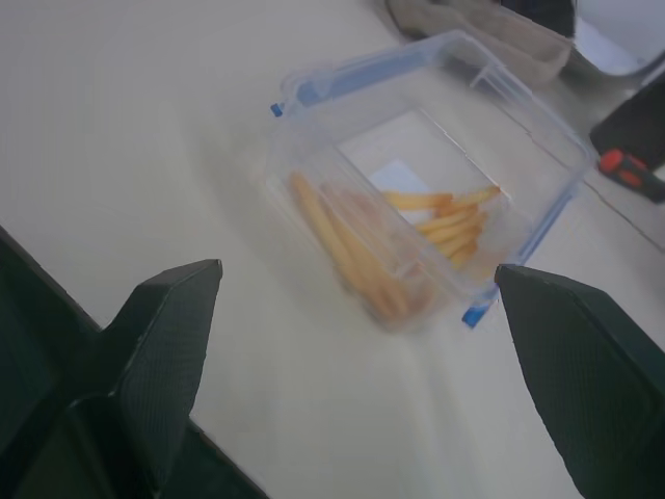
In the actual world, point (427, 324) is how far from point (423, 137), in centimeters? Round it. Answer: 16 centimeters.
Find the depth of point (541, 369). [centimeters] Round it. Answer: 8 centimeters.
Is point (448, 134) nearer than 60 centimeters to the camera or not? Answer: Yes.
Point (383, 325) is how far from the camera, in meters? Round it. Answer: 0.22 meters.
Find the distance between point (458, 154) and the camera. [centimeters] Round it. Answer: 32 centimeters.
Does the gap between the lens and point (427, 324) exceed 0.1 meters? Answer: Yes.
